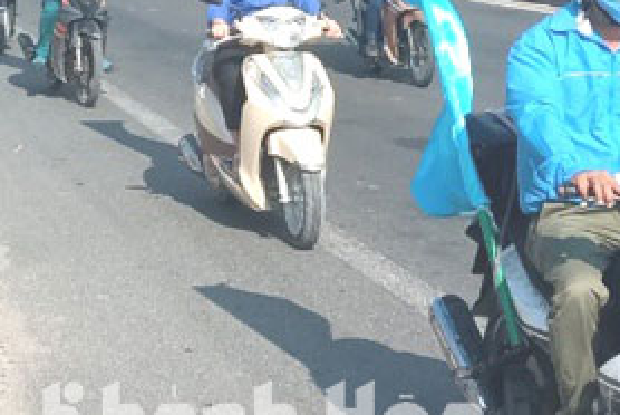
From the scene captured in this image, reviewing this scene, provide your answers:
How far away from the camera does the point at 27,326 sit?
692 cm

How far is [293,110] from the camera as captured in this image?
8.31 m

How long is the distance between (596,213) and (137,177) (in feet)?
20.5

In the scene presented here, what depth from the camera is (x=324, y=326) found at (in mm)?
6815

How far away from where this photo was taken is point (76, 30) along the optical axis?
43.7ft

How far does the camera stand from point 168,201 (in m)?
9.58

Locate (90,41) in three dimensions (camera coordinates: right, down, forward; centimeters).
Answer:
(-179, -135, 1320)

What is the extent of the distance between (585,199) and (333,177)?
6160 millimetres

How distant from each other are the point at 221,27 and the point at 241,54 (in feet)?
0.78

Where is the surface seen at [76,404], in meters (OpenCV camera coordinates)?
(-0.84, 0.71, 5.88)

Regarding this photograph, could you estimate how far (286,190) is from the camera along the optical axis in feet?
27.3

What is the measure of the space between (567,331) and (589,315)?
0.24 feet

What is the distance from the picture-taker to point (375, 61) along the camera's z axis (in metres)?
15.2

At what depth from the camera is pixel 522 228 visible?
4772 millimetres

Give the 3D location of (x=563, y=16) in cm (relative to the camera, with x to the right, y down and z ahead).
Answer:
(73, -55, 462)

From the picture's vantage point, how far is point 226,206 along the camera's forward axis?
9440 mm
